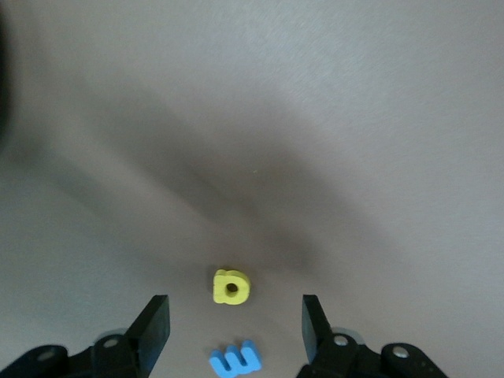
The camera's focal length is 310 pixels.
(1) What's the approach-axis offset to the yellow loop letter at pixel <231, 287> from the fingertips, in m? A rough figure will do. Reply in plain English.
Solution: Depth-wise, along the approach, the yellow loop letter at pixel <231, 287> lies in front of the fingers by 0.06 meters.
